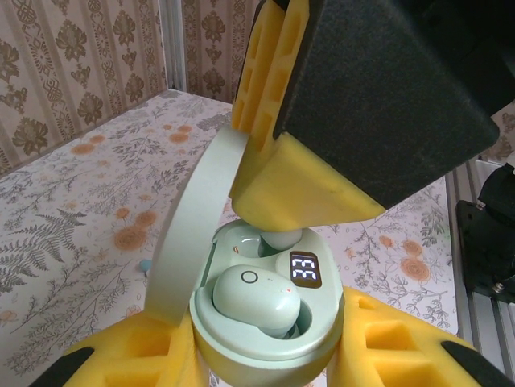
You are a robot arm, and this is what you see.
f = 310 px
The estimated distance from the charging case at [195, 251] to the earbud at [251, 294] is 1.9 centimetres.
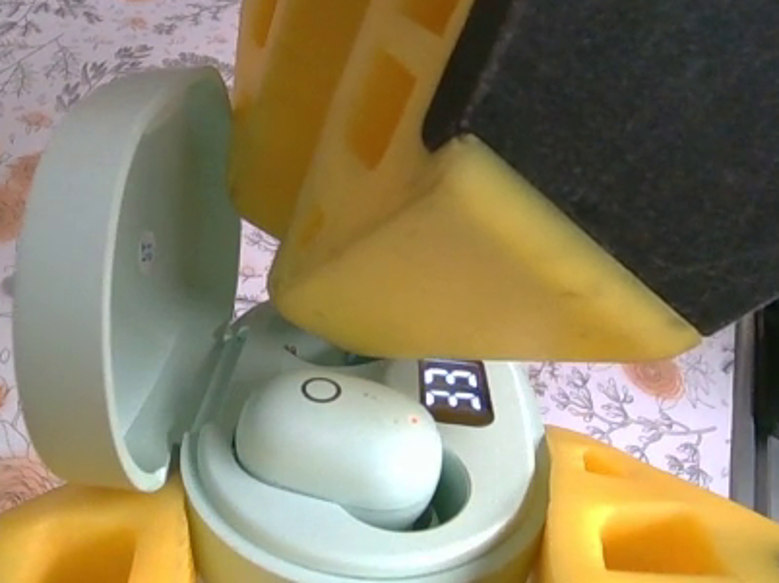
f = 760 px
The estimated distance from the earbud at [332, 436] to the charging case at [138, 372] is 2.1 centimetres.
